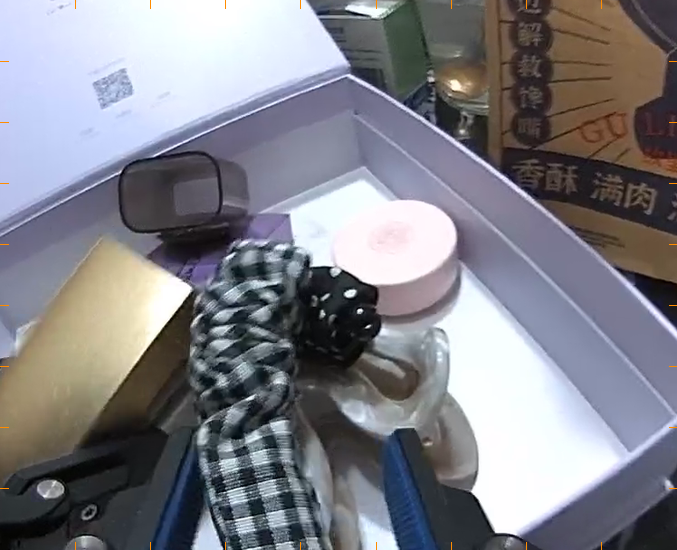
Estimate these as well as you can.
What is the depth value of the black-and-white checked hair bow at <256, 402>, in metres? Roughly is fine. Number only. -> 0.11
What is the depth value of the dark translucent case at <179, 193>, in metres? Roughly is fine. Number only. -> 0.21
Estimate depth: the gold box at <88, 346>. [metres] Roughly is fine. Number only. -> 0.15
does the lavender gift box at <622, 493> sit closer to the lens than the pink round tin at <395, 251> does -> yes
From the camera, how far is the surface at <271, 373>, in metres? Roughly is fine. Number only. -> 0.12
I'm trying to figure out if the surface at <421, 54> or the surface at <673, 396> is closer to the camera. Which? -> surface at <673, 396>
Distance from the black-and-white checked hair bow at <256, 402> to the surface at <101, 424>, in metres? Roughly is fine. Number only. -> 0.06
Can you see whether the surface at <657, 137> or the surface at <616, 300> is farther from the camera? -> surface at <657, 137>
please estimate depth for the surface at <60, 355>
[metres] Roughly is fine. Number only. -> 0.15
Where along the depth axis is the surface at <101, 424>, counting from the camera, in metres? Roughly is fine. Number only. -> 0.14
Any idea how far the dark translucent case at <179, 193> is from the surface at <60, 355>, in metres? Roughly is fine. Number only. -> 0.09
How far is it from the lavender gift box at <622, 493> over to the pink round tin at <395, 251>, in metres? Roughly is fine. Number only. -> 0.12
